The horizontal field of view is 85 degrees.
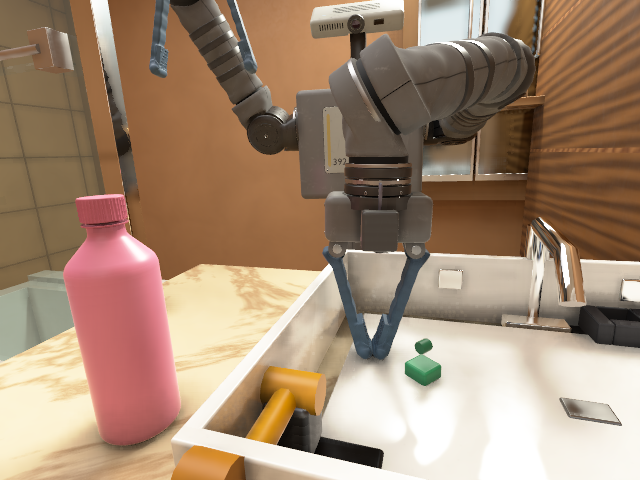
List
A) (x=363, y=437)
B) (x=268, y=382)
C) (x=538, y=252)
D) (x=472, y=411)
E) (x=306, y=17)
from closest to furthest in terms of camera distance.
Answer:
(x=268, y=382)
(x=363, y=437)
(x=472, y=411)
(x=538, y=252)
(x=306, y=17)

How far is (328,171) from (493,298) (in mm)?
551

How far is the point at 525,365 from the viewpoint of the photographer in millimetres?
345

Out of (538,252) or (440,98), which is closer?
(440,98)

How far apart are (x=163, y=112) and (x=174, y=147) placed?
223 millimetres

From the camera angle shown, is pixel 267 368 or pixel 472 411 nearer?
pixel 267 368

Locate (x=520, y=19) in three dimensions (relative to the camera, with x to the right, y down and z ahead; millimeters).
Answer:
(817, -898, 1411)

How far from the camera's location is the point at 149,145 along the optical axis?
7.541 ft

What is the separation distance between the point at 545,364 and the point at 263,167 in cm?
192.4

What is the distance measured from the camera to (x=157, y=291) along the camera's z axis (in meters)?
0.281

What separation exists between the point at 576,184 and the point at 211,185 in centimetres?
190.4

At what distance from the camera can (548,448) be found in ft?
0.819

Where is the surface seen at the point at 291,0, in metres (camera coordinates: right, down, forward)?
(-0.150, -1.260, 1.822)

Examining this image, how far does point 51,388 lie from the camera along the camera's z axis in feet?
1.180

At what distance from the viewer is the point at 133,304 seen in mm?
261

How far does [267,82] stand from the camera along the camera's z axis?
196.4 centimetres

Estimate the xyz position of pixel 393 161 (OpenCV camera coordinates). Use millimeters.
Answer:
(64, -69, 304)

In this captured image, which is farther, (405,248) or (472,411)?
(405,248)

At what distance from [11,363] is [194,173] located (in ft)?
6.496

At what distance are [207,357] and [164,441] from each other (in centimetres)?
12.2

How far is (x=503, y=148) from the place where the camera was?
60.57 inches

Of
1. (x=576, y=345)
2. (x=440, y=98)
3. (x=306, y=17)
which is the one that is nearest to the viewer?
(x=440, y=98)

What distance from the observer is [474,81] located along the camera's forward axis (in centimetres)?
35.3
